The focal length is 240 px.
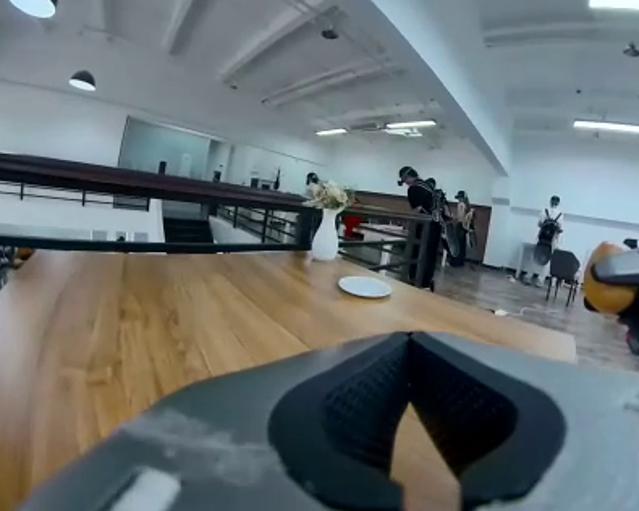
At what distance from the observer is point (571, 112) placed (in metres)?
2.12

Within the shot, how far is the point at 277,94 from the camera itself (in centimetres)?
510.4

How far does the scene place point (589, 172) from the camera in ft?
7.96

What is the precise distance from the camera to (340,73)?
3.72 m

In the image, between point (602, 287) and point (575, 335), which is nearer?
point (602, 287)

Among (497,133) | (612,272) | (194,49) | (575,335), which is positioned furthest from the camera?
(194,49)

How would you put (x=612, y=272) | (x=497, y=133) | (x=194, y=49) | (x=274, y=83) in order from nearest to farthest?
(x=612, y=272) → (x=497, y=133) → (x=194, y=49) → (x=274, y=83)

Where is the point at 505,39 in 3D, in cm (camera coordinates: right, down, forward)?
(201.8, -253.8, 159.5)

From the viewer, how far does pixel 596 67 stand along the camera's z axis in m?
1.19

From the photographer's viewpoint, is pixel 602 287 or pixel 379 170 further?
pixel 379 170

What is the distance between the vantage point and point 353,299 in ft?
2.03

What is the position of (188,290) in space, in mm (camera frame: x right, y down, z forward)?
(-286, 80, 550)

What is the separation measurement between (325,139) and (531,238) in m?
5.87

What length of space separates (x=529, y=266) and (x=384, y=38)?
174.04 inches

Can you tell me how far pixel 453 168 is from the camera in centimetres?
434.1

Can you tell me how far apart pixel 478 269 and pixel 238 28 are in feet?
20.41

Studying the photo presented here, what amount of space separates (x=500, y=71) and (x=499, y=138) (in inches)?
41.28

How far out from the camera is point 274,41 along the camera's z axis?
3.20m

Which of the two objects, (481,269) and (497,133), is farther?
(481,269)

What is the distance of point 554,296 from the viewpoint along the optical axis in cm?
262.2

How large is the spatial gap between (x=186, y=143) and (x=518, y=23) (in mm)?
6892

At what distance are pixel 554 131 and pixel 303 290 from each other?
533.0 cm

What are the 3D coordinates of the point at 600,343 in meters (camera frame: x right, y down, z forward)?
(2.476, 1.027, 1.315)
